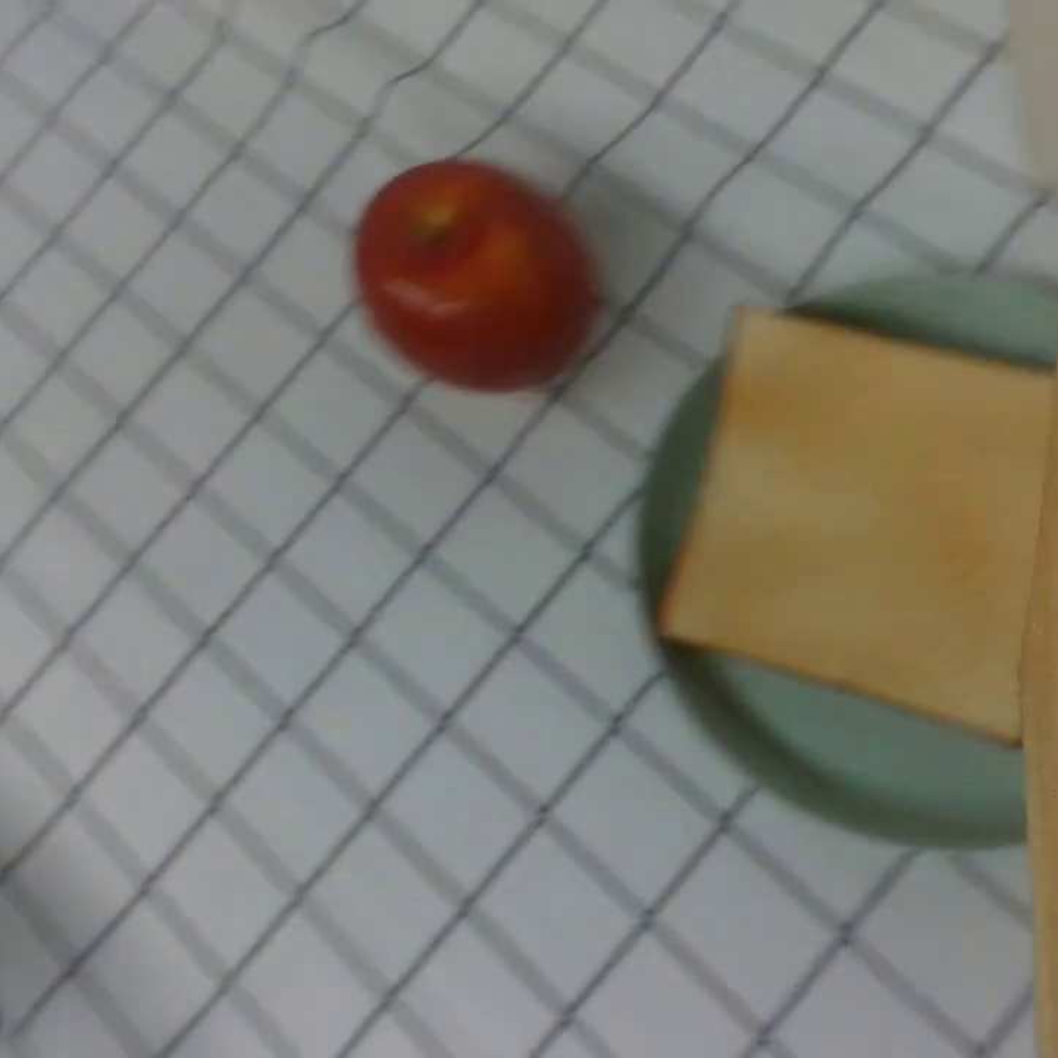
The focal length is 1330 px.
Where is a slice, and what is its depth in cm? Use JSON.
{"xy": [853, 570], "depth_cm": 38.1}
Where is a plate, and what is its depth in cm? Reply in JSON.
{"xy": [905, 781], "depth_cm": 38.7}
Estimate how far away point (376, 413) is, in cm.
49.7
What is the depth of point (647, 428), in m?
0.453
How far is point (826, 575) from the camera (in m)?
0.385
